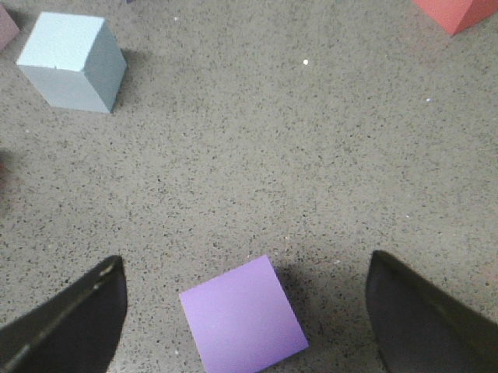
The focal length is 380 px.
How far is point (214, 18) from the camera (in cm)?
41.8
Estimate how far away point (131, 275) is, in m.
0.305
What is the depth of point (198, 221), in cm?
32.2
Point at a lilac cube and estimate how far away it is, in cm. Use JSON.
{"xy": [243, 322], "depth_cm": 23.0}
